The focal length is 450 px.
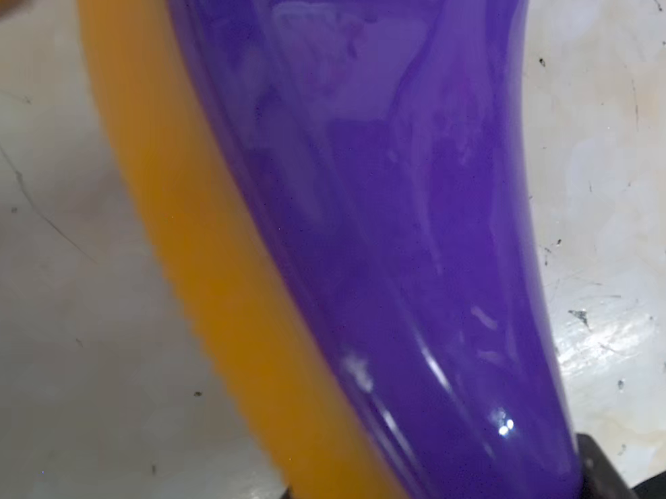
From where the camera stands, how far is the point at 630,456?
133 millimetres

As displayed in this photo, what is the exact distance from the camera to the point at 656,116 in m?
0.13

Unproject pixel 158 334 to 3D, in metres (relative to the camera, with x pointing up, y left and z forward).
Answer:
(-0.022, 0.046, 0.145)

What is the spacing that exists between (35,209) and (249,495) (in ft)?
0.31

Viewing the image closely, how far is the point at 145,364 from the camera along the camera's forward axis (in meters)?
0.15

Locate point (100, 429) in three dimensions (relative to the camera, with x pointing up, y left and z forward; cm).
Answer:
(-4.5, 6.0, 14.7)

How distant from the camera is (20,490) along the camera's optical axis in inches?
5.84

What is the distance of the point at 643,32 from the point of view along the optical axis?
13.1 centimetres

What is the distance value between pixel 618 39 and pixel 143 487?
0.637 ft

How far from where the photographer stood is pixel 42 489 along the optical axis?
0.485 feet

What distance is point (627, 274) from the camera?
0.436 ft

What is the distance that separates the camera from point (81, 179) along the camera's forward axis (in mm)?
147

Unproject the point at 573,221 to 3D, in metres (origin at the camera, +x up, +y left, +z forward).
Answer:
(0.008, -0.079, 0.134)

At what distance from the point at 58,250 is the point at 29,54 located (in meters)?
0.05

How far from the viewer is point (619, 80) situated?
13.2 cm

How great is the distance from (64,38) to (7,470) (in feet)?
0.36

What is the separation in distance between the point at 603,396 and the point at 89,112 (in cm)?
17.5

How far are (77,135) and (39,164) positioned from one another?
1.2 cm
